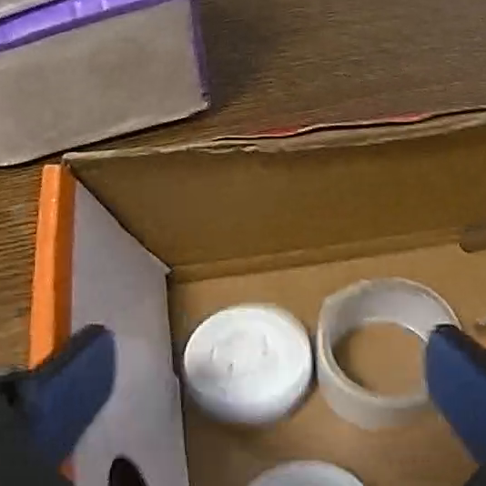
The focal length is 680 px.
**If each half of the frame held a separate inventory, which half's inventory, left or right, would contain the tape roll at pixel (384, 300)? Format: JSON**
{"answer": "right"}

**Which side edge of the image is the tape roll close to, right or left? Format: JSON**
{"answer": "right"}

